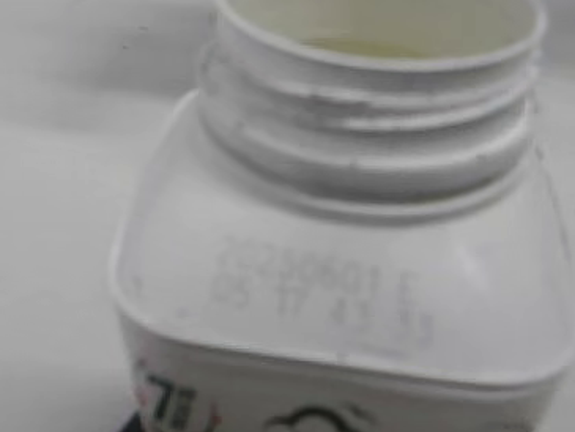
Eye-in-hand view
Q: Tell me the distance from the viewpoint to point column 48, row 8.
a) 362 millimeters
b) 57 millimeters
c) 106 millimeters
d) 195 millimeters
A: a
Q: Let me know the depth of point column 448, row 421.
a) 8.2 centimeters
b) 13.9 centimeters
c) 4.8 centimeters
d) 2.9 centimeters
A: a
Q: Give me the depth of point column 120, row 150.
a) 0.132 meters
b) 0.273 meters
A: b
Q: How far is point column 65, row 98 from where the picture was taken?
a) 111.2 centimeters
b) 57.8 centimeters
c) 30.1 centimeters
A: c
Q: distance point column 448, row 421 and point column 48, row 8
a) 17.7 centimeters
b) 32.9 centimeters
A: b
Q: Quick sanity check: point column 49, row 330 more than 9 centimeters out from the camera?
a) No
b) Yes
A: b
